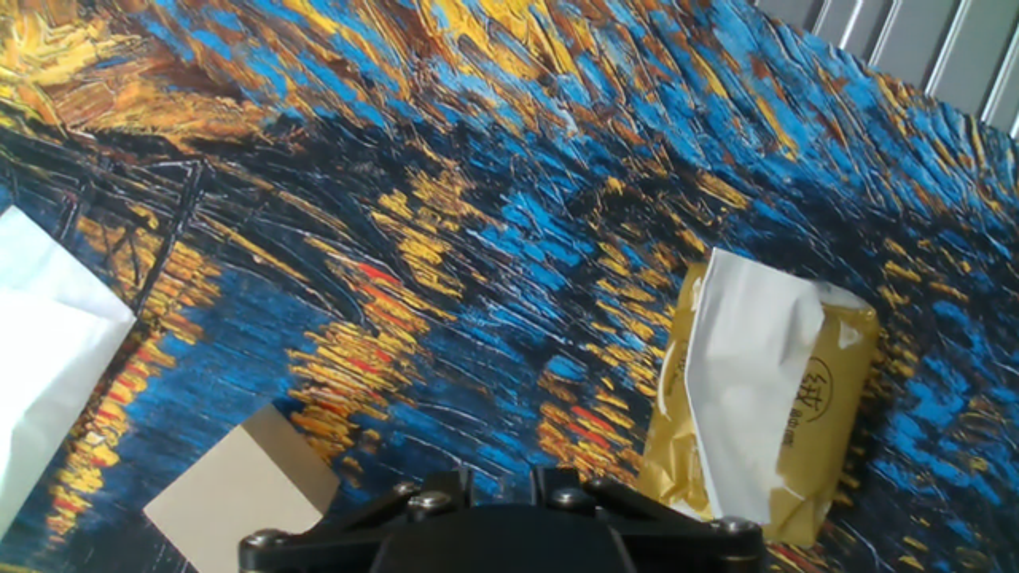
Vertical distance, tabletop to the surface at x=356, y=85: 0.0 cm
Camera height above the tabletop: 40.1 cm
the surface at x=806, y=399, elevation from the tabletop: 6.2 cm
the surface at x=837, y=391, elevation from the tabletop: 5.8 cm
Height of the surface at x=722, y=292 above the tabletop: 7.5 cm
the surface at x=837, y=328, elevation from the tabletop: 5.9 cm
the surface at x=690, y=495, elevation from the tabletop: 4.9 cm
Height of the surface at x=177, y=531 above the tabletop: 5.0 cm
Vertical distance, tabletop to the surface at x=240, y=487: 5.4 cm
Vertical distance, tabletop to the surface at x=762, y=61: 0.0 cm
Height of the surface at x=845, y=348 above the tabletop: 5.8 cm
